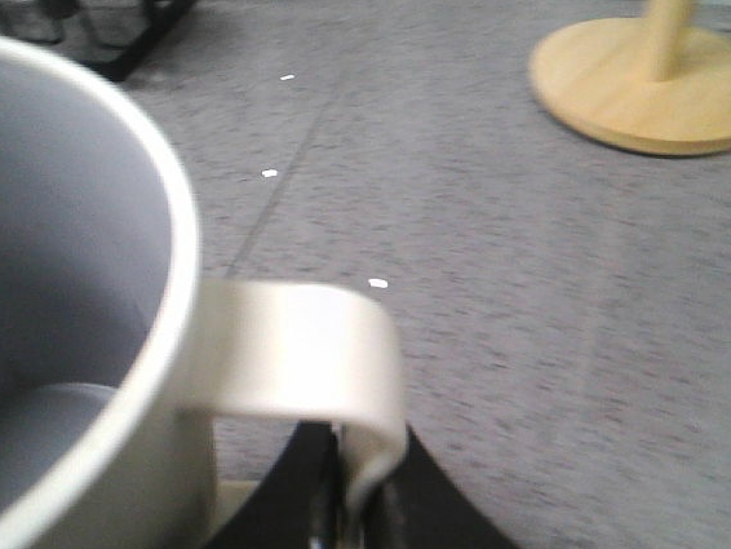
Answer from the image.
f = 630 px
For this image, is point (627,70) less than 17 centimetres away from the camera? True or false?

False.

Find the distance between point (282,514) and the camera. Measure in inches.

It's about 3.0 inches away.

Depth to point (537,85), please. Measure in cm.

Estimated at 35.0 centimetres.

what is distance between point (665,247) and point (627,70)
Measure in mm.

Somewhere around 129 millimetres.

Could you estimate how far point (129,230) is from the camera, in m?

Around 0.103 metres.

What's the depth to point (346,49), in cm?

Estimated at 41.9 centimetres.

